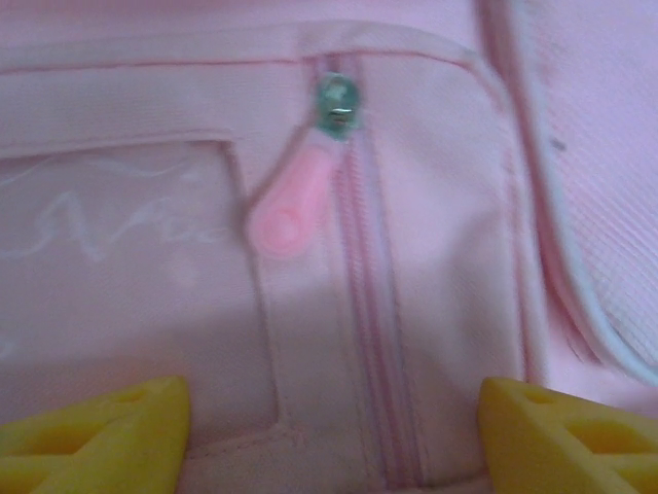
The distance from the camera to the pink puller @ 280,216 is 3.5 inches.
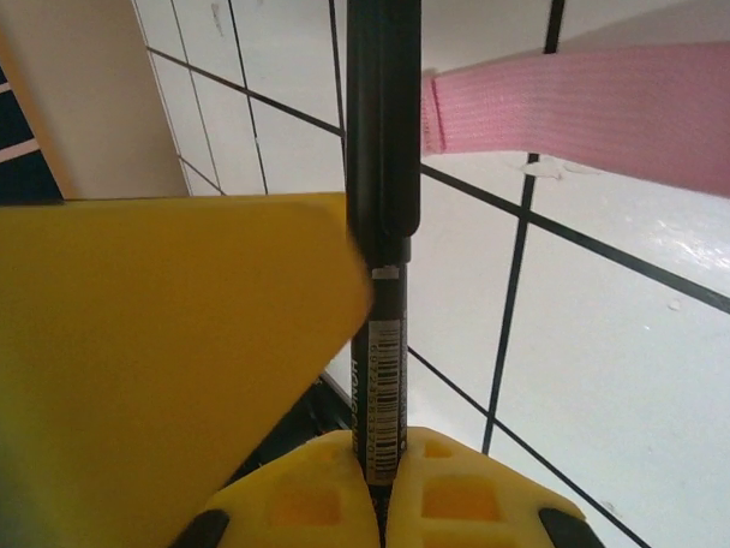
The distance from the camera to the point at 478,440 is 8.7 inches.
